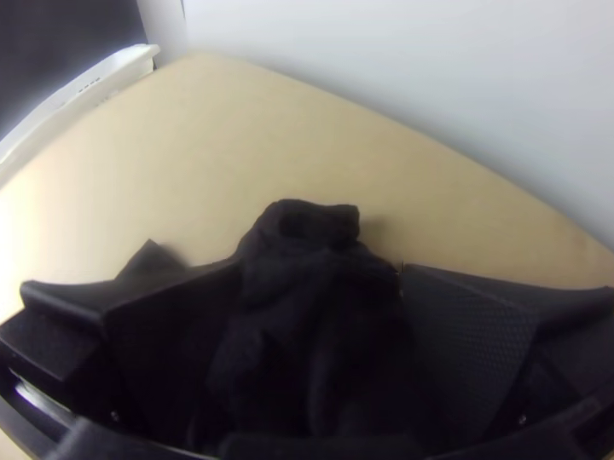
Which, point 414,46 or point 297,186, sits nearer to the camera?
point 297,186

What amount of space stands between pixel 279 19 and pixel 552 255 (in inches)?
20.52

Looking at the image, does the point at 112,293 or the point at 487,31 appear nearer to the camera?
the point at 112,293

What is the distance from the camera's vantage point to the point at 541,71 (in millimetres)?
193

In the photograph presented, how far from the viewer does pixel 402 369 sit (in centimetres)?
13.2

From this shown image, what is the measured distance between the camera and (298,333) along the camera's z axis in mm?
137

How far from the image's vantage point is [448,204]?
20.5 cm

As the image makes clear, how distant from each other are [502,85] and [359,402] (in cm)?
32.9

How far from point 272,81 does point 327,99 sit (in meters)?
0.084

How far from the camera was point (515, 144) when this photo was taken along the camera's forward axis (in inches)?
10.78

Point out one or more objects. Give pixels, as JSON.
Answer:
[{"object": "t-shirt", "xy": [314, 280]}]

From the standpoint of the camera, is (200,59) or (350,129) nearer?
(350,129)

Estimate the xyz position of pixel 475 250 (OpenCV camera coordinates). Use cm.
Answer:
(11.7, 1.7, 18.1)

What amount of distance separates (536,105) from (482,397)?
1.043 ft

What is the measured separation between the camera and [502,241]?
18.2cm

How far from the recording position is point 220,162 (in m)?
0.248

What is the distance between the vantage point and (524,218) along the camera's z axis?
190 millimetres

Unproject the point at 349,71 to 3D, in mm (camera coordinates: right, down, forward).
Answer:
(62, -238, 393)
